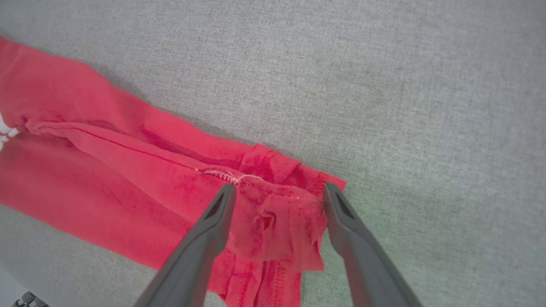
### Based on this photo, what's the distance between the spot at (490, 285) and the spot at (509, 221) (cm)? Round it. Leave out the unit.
4

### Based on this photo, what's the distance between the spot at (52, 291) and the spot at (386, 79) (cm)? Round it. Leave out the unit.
35

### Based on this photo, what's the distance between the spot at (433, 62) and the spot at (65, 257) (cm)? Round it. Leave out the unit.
34

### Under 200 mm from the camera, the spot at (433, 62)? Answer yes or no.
Yes

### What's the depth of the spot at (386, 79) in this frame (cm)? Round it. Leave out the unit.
15

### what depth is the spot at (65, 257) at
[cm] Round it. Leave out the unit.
19

